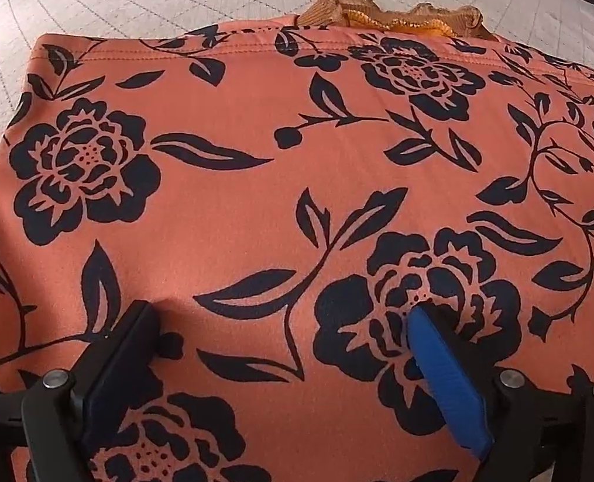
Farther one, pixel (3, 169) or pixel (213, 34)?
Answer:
pixel (213, 34)
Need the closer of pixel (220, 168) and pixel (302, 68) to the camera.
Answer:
pixel (220, 168)
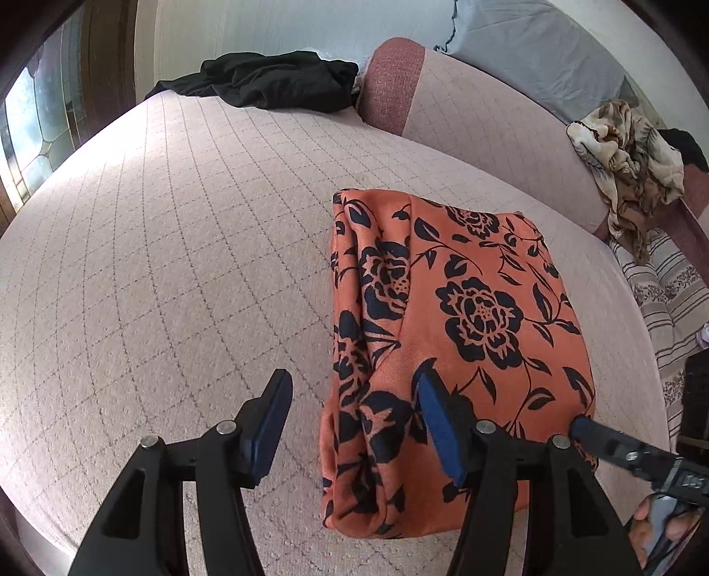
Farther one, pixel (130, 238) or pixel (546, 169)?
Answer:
pixel (546, 169)
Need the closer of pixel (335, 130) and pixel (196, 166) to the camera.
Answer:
pixel (196, 166)
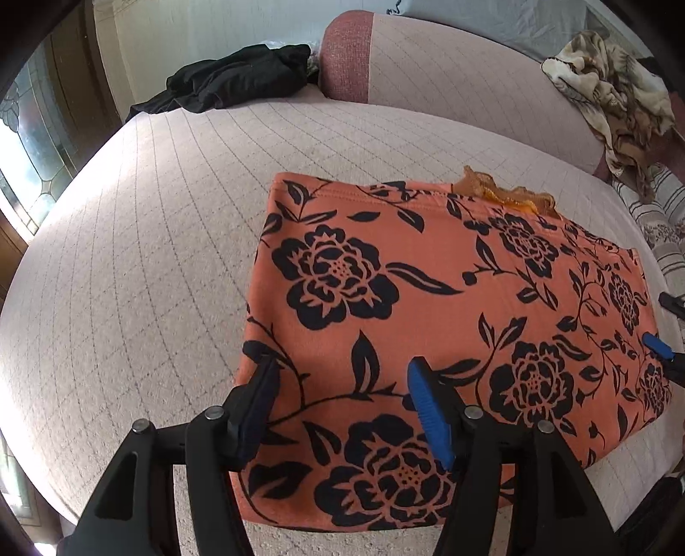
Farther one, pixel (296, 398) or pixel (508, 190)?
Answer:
pixel (508, 190)
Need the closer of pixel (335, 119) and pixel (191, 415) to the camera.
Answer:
pixel (191, 415)
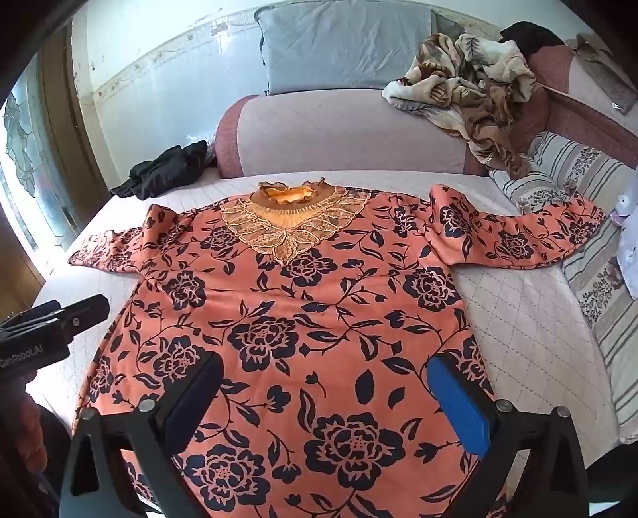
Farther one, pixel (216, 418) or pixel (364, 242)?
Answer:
pixel (364, 242)
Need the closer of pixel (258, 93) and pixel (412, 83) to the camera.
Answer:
pixel (412, 83)
